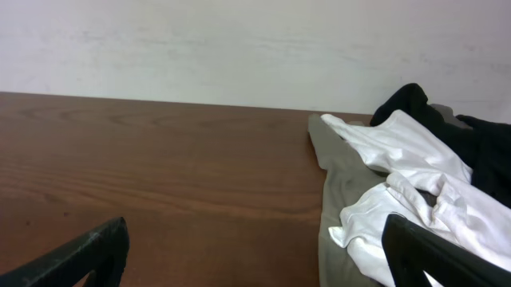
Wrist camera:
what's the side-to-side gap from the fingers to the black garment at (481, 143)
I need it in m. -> right 0.340
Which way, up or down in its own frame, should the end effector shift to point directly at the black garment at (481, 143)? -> down
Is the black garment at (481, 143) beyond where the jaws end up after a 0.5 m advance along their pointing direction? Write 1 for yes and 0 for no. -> 0
